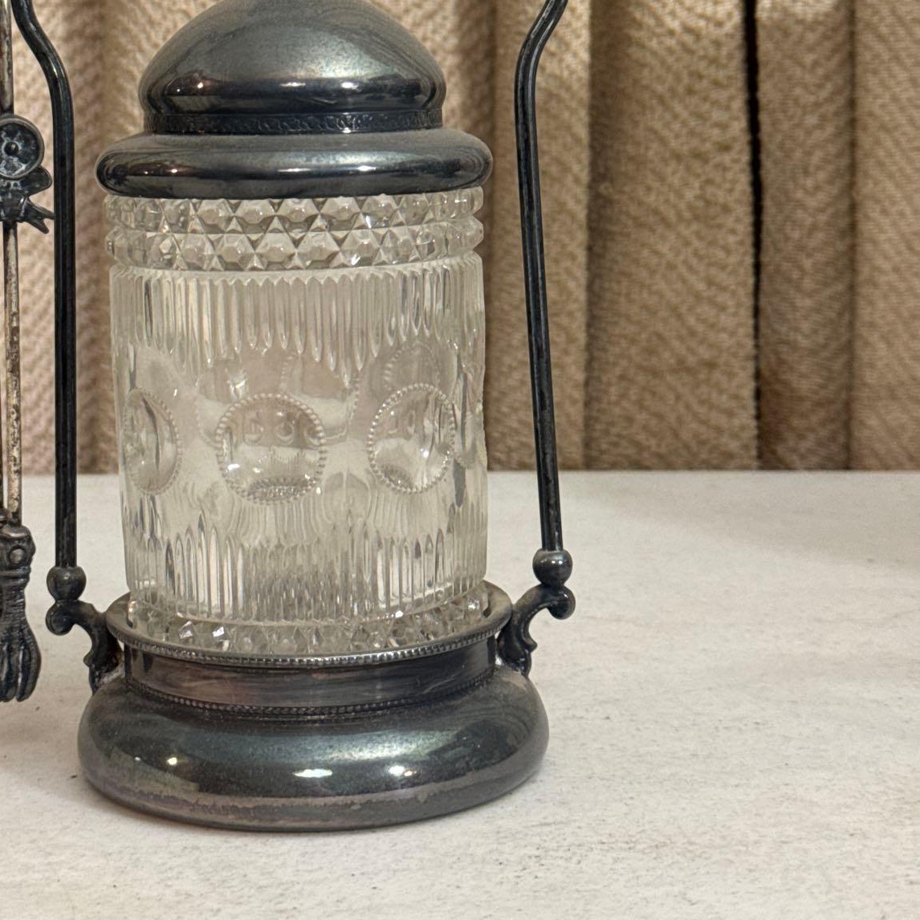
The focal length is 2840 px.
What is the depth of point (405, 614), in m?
0.614
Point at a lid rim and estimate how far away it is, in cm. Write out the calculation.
Location: (292, 164)
Edge pixels: (96, 167), (491, 160)
Apparent size = √((491 − 96)² + (167 − 160)²) = 395 px
Real size ≈ 8.3 cm
Distance from the camera = focal length × real size / apparent size = 2840 × 8.3 / 395 = 59.7 cm
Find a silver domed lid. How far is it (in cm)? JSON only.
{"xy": [289, 54], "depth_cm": 60.0}
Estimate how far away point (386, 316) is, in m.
0.615
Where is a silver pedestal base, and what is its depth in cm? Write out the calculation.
Location: (308, 750)
Edge pixels: (80, 750), (543, 750)
Apparent size = 543 − 80 = 463 px
Real size ≈ 9.7 cm
Distance from the camera = focal length × real size / apparent size = 2840 × 9.7 / 463 = 59.5 cm
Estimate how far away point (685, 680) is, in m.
0.687
